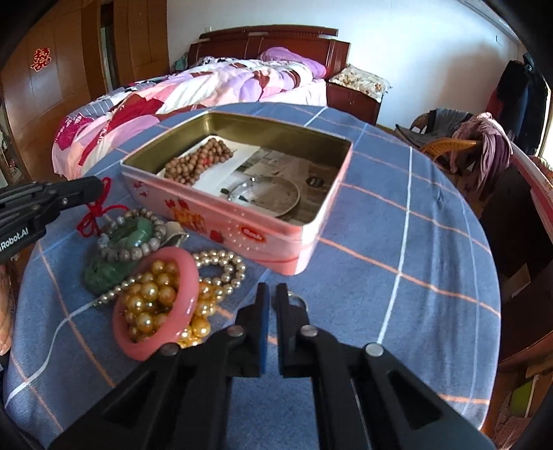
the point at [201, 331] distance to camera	10.7 cm.
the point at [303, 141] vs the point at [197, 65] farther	The point at [197, 65].
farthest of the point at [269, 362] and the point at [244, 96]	The point at [244, 96].
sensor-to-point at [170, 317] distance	9.4 cm.
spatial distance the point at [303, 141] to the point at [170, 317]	22.0 cm.
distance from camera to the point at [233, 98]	68.1 cm.
